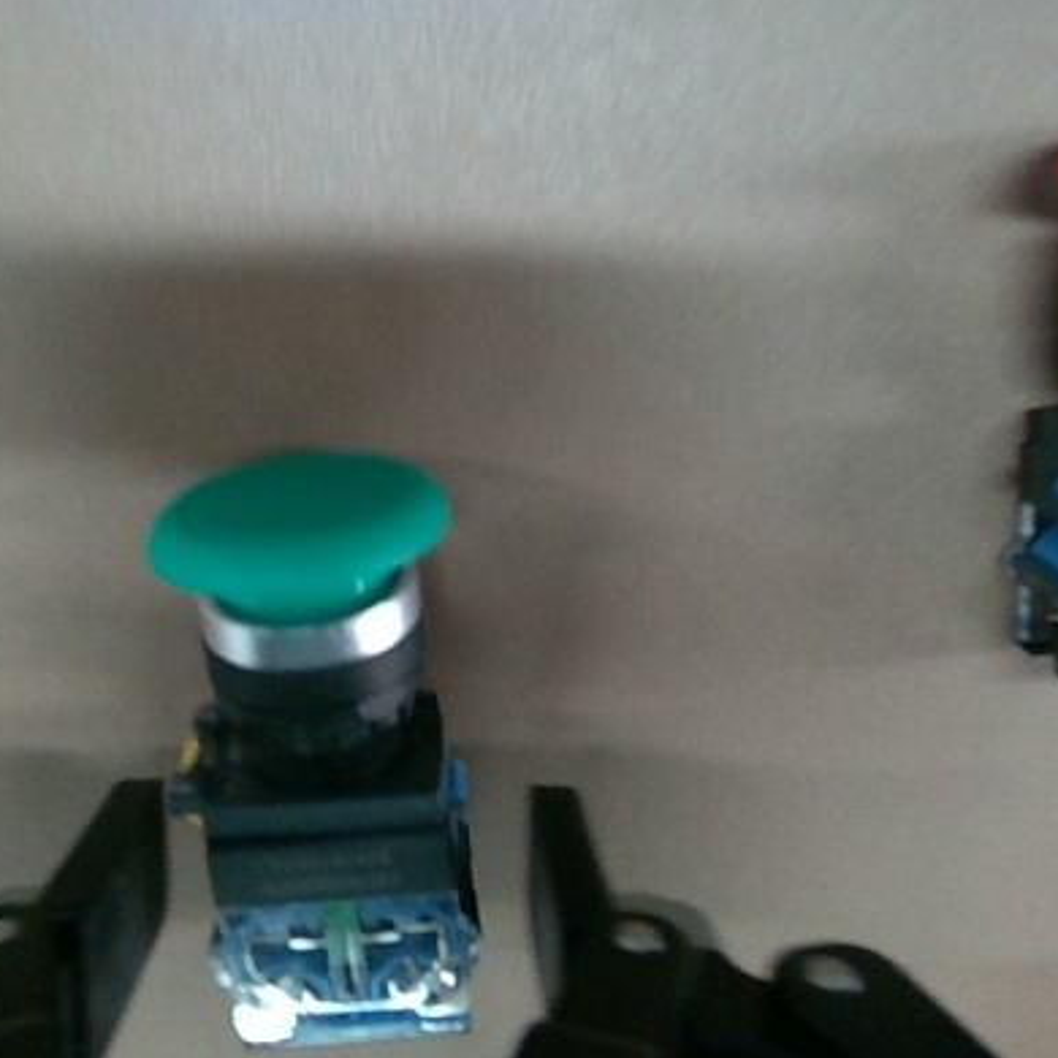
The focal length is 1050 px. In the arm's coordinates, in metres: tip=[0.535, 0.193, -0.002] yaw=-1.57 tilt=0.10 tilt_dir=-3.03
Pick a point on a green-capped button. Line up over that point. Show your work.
Green-capped button: pixel (291, 538)
Spot straight below the gripper: (352, 842)
Offset right in the picture ≈ -0.005 m
Offset up in the picture ≈ 0.056 m
Picture right, in the arm's axes = (cos(yaw), sin(yaw)) = (cos(-1.57), sin(-1.57)) = (0.001, -1.000)
Picture up, in the arm's axes = (-sin(yaw), cos(yaw)) = (1.000, 0.001)
Move = offset right × picture right + offset up × picture up = -0.005 × (0.001, -1.000) + 0.056 × (1.000, 0.001) = (0.056, 0.005) m
Target = tip + move = (0.535, 0.193) + (0.056, 0.005) = (0.591, 0.198) m
Length of the move = √(0.056² + 0.005²) = 0.056 m
Already lined up (within 0.02 m)? 0.056 ≥ 0.02, so no
